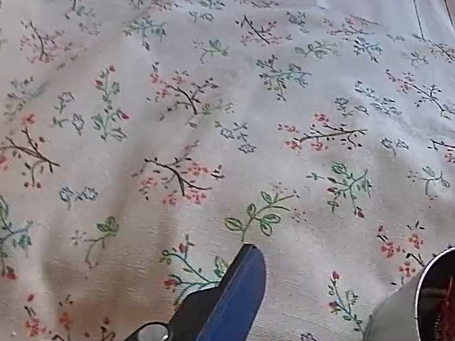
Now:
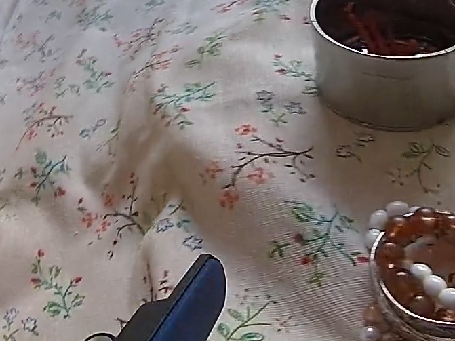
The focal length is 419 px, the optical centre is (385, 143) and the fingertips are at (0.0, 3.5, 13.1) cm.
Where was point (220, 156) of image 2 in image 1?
out of view
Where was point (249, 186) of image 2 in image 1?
out of view
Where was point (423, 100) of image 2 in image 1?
out of view
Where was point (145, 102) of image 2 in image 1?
[157, 246]
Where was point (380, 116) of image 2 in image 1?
out of view
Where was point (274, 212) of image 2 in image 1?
out of view
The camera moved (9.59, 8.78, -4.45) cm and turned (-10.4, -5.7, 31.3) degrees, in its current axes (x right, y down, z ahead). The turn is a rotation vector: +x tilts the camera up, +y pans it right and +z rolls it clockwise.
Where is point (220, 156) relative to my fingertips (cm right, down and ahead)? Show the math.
Match in image 1: out of view, so can't triangulate
Depth by eye: about 19.6 cm
Right of the camera: about -8.1 cm
Down from the camera: about 0.6 cm
From the fingertips = (right, down, depth) - fingertips = (-8.1, 0.6, 19.6) - (0.0, 3.5, 13.1) = (-8.1, -2.9, 6.5) cm
Would closing now pinch that exact spot? no
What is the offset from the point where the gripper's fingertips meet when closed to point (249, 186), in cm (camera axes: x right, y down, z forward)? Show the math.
Match in image 1: out of view, so can't triangulate
Depth by eye: about 18.6 cm
Right of the camera: about -6.3 cm
Down from the camera: about 2.0 cm
From the fingertips = (right, down, depth) - fingertips = (-6.3, 2.0, 18.6) - (0.0, 3.5, 13.1) = (-6.3, -1.5, 5.5) cm
Would closing now pinch that exact spot? no
